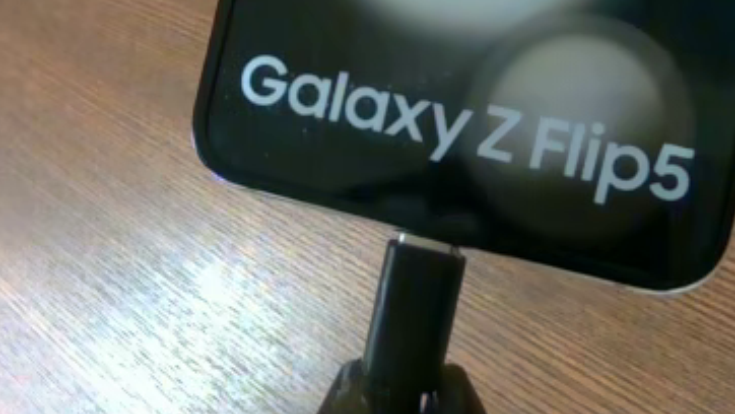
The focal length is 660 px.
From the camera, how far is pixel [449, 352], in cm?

I'd say 19.2cm.

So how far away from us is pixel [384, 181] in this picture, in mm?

Close to 86mm.

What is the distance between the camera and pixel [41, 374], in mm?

319mm.

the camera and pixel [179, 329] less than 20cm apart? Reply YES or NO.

NO

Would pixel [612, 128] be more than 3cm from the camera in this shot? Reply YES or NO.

YES

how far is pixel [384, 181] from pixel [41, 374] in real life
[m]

Just about 0.289m.

